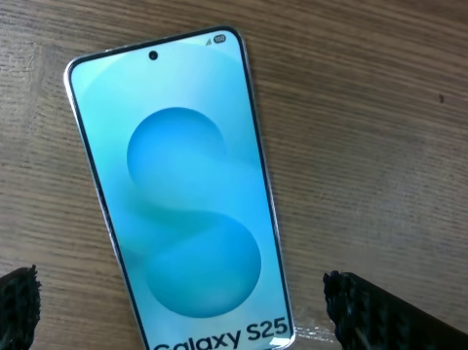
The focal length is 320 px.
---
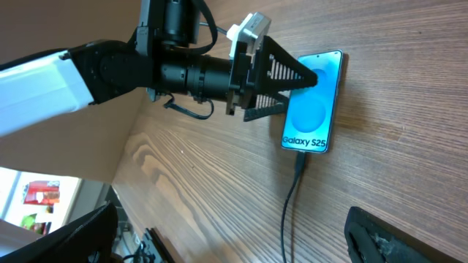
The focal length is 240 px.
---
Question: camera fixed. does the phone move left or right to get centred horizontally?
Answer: left

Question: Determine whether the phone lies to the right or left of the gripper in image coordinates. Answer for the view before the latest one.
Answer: left

